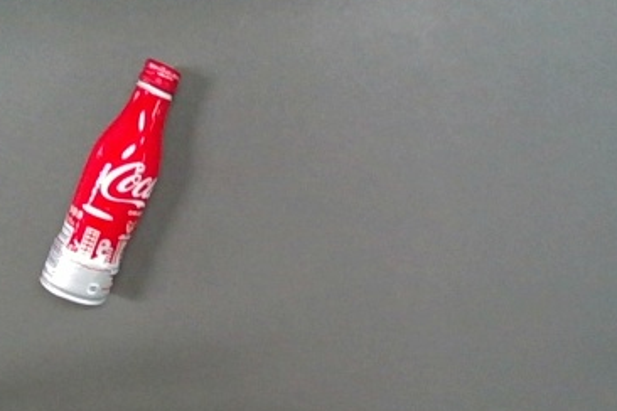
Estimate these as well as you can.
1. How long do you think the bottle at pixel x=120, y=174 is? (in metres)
0.185 m
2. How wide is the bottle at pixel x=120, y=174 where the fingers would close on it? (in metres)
0.049 m
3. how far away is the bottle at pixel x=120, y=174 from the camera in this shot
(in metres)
0.464 m
